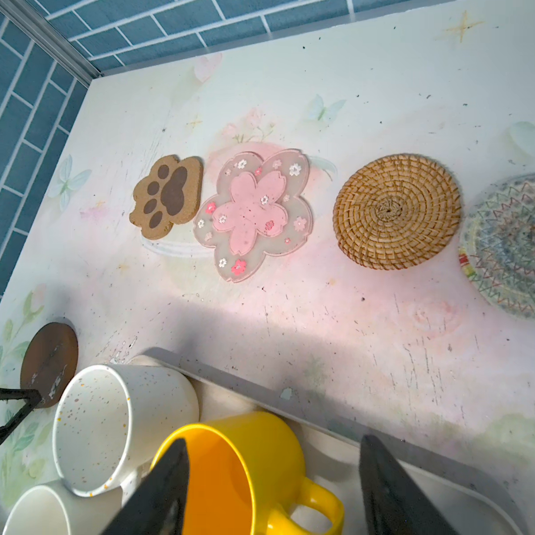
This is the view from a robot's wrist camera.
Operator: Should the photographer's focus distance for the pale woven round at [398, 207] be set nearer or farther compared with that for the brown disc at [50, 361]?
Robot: Nearer.
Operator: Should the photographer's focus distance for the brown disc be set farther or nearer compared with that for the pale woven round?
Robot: Farther.
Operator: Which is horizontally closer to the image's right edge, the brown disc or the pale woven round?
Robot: The pale woven round.
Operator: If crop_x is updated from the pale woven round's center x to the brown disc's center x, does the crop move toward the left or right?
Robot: Left.
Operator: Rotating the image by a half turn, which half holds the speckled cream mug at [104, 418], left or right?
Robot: Right.
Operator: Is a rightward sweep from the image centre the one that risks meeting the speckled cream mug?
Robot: No.
